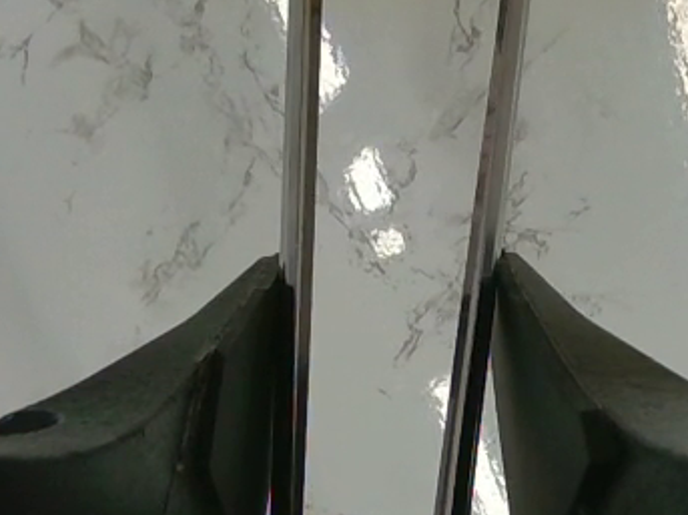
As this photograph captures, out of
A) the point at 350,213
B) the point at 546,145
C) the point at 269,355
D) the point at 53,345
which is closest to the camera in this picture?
the point at 269,355

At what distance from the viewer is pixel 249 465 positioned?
0.11 metres

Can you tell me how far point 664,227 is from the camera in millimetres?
248

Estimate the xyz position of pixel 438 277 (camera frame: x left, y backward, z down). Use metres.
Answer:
(-0.032, -0.268, 0.006)

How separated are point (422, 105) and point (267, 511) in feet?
0.47

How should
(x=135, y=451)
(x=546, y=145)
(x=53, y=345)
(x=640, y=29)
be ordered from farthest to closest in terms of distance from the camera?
(x=53, y=345)
(x=546, y=145)
(x=640, y=29)
(x=135, y=451)

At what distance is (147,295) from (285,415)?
0.17 meters

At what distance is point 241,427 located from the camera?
10.3 centimetres

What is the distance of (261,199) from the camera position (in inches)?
10.26

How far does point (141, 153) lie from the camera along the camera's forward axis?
0.26 meters

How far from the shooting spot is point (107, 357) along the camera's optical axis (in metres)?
0.30

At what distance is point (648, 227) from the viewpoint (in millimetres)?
249

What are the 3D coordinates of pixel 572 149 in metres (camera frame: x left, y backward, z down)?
(-0.071, -0.239, -0.034)

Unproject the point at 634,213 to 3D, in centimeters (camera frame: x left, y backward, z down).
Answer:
(-9.3, -24.7, -1.4)

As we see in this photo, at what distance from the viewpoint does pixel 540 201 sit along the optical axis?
0.817 feet

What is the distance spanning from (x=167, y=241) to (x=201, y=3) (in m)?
0.08

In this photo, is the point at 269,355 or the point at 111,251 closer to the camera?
the point at 269,355

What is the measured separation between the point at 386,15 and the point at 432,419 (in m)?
0.15

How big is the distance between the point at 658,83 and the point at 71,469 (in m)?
0.21

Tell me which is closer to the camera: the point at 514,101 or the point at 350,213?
the point at 514,101

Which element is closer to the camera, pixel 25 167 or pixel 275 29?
pixel 275 29

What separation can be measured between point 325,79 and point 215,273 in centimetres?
8.2

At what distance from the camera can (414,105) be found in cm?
23.8
